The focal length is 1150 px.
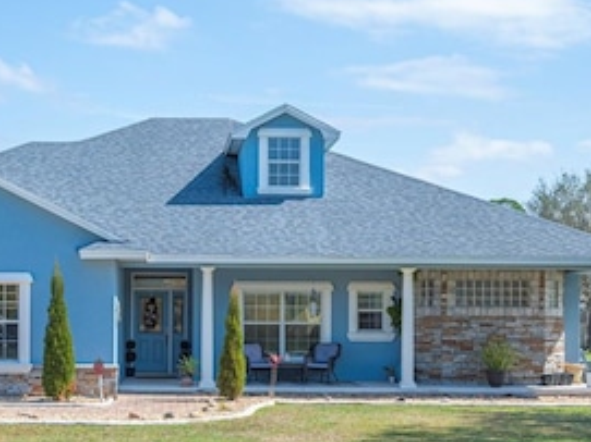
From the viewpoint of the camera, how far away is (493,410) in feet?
65.4

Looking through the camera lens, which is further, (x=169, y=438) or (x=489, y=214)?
(x=489, y=214)

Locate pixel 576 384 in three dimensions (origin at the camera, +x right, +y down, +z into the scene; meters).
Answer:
(6.02, 3.54, 25.40)

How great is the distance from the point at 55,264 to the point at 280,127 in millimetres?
6913

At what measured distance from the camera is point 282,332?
2516 centimetres

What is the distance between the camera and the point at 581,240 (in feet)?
82.5

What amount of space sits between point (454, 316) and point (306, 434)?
1040cm

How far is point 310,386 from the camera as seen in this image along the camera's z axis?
936 inches

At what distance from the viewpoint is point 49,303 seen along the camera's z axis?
20.8m

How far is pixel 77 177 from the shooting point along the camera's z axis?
26.7 metres

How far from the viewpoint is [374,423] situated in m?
17.1

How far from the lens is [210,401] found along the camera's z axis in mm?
19992

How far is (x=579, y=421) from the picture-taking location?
1836cm

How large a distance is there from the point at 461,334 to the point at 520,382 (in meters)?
1.58

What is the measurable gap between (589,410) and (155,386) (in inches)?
333

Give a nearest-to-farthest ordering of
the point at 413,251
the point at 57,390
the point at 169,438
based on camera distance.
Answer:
the point at 169,438, the point at 57,390, the point at 413,251

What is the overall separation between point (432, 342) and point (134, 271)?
6.70 meters

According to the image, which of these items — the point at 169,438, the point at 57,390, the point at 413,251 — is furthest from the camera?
the point at 413,251

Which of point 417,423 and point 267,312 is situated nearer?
point 417,423

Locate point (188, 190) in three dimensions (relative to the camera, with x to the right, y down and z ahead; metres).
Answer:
(-2.45, -0.70, 26.28)

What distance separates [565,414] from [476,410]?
4.75 feet

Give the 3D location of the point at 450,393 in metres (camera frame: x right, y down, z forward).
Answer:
(3.05, 3.43, 23.10)
